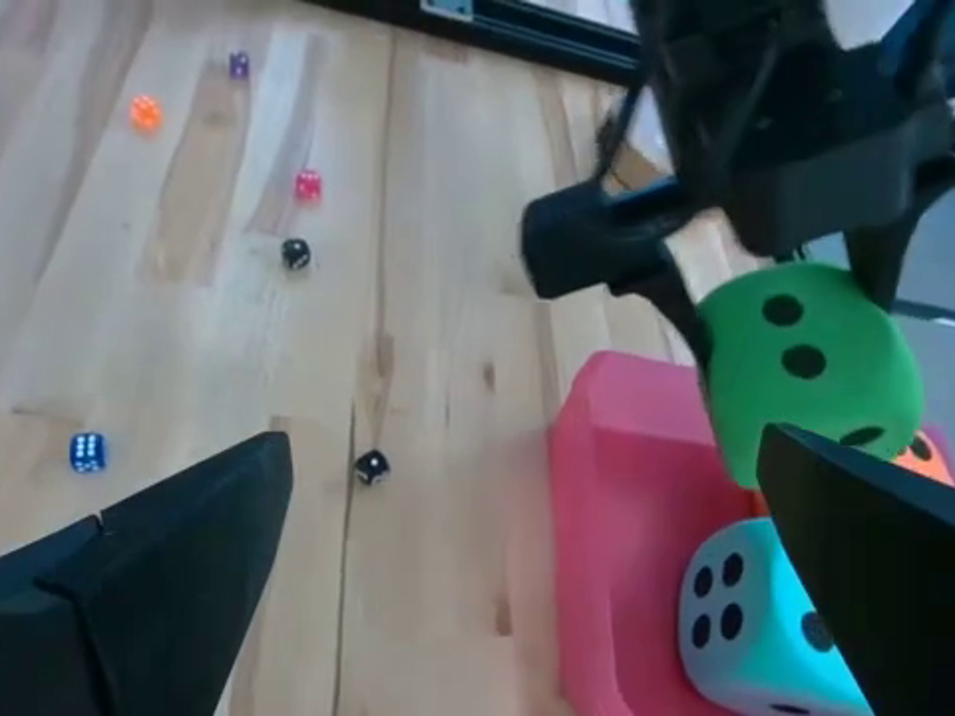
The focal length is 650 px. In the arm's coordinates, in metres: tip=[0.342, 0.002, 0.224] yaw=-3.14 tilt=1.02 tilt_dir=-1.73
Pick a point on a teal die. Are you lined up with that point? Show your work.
Teal die: at (764, 663)
Where the gripper would land, going straight down: (370, 695)
Error right in the image ≈ 0.168 m
Error up in the image ≈ 0.011 m
Image right, in the arm's axes = (cos(yaw), sin(yaw)) = (cos(-3.14), sin(-3.14)) = (-1.000, -0.002)
Image up, in the arm's axes = (-sin(yaw), cos(yaw)) = (0.002, -1.000)
Move = error right × image right + error up × image up = 0.168 × (-1.000, -0.002) + 0.011 × (0.002, -1.000) = (-0.168, -0.011) m
New position = tip + move = (0.342, 0.002) + (-0.168, -0.011) = (0.174, -0.009) m
Length of the move = √((-0.168)² + (-0.011)²) = 0.168 m
Lined up (within 0.02 m)? 0.168 ≥ 0.02, so no
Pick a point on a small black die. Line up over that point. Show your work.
Small black die: at (371, 466)
Where the gripper would land, going straight down: (370, 695)
Error right in the image ≈ -0.012 m
Error up in the image ≈ 0.106 m
Image right, in the arm's axes = (cos(yaw), sin(yaw)) = (cos(-3.14), sin(-3.14)) = (-1.000, -0.002)
Image up, in the arm's axes = (-sin(yaw), cos(yaw)) = (0.002, -1.000)
Move = error right × image right + error up × image up = -0.012 × (-1.000, -0.002) + 0.106 × (0.002, -1.000) = (0.012, -0.106) m
New position = tip + move = (0.342, 0.002) + (0.012, -0.106) = (0.354, -0.104) m
Length of the move = √(0.012² + (-0.106)²) = 0.107 m
Already lined up (within 0.02 m)? 0.107 ≥ 0.02, so no
